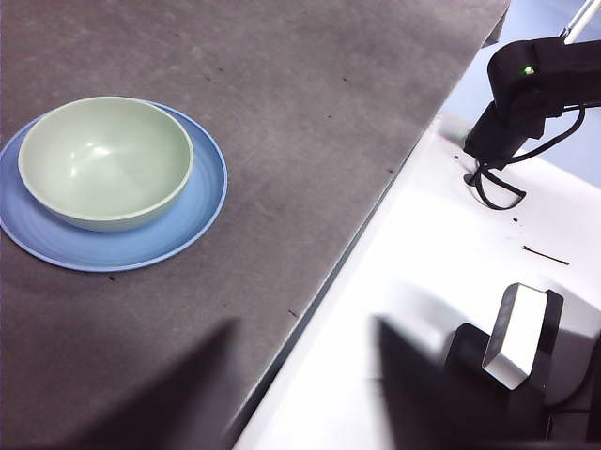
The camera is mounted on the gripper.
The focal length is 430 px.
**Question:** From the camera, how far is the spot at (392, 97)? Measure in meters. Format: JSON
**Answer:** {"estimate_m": 0.587}

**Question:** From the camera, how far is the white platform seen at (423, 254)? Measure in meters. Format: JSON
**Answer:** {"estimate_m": 0.451}

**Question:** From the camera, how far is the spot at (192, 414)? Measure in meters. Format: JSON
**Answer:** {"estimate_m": 0.085}

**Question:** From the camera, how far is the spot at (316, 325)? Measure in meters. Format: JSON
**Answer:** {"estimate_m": 0.382}

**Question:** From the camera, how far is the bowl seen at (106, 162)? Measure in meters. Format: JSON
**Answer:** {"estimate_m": 0.430}

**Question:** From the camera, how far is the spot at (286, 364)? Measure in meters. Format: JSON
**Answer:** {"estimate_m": 0.358}

